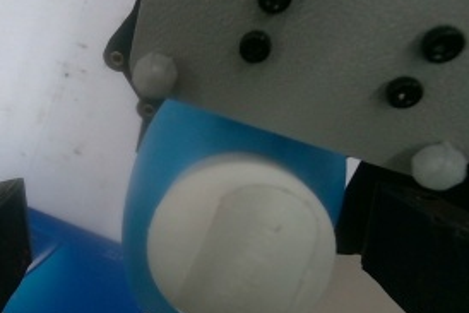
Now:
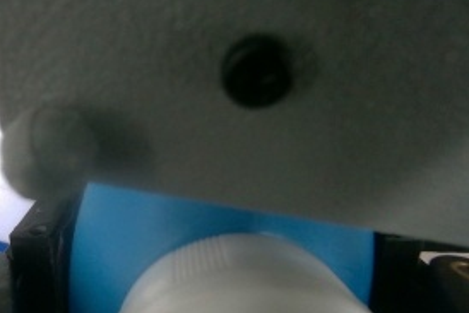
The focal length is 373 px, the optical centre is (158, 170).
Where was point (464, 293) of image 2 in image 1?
on the gripper
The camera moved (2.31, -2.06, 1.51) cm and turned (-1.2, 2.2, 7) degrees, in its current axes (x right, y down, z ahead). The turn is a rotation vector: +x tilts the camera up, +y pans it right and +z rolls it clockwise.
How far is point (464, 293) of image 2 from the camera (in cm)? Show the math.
Same point in image 1: it moves with the camera, so can't triangulate
Depth ≈ 6.3 cm
